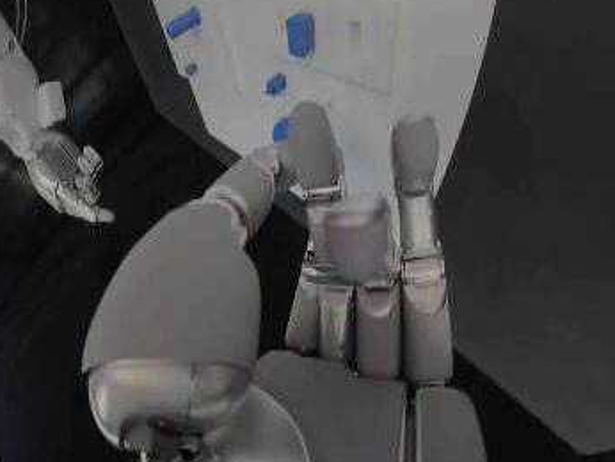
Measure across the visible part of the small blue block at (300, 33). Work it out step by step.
Physical size ≈ 2.4 cm
Opposite edges: (300, 13), (300, 55)
Size in the image = 55 - 13 = 42 px
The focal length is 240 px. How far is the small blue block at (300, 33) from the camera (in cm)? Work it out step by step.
Depth = focal length × physical size / size in the image = 240 × 2.4 / 42 = 13.7 cm
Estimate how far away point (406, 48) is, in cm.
11.9
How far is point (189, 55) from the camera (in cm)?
29.1
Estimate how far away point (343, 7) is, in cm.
12.3
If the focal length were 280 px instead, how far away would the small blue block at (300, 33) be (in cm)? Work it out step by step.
Depth = focal length × physical size / size in the image = 280 × 2.4 / 42 = 16.0 cm
